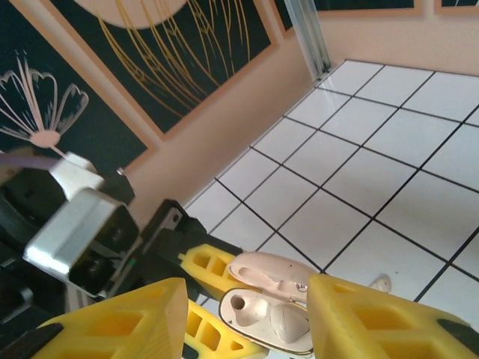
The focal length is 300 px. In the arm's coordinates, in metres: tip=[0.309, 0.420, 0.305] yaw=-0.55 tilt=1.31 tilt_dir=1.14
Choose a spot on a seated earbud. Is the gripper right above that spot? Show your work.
Seated earbud: at (288, 323)
Where the gripper would land: (308, 352)
Error right in the picture: about -0.005 m
Error up in the picture: about 0.011 m
Picture right, in the arm's axes = (cos(yaw), sin(yaw)) = (cos(-0.55), sin(-0.55)) = (0.853, -0.523)
Picture up, in the arm's axes = (-sin(yaw), cos(yaw)) = (0.523, 0.853)
Move = error right * picture right + error up * picture up = -0.005 * (0.853, -0.523) + 0.011 * (0.523, 0.853) = (0.001, 0.012) m
Target = tip + move = (0.309, 0.420) + (0.001, 0.012) = (0.310, 0.432) m
Length of the move = sqrt(0.001^2 + 0.012^2) = 0.012 m
Lined up (within 0.02 m)? 0.012 < 0.02, so yes
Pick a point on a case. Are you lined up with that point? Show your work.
Case: at (258, 325)
Where the gripper would land: (308, 352)
Error right in the picture: about -0.021 m
Error up in the picture: about 0.013 m
Picture right, in the arm's axes = (cos(yaw), sin(yaw)) = (cos(-0.55), sin(-0.55)) = (0.853, -0.523)
Picture up, in the arm's axes = (-sin(yaw), cos(yaw)) = (0.523, 0.853)
Move = error right * picture right + error up * picture up = -0.021 * (0.853, -0.523) + 0.013 * (0.523, 0.853) = (-0.011, 0.022) m
Target = tip + move = (0.309, 0.420) + (-0.011, 0.022) = (0.298, 0.442) m
Length of the move = sqrt((-0.011)^2 + 0.022^2) = 0.025 m
Lined up (within 0.02 m)? 0.025 >= 0.02, so no
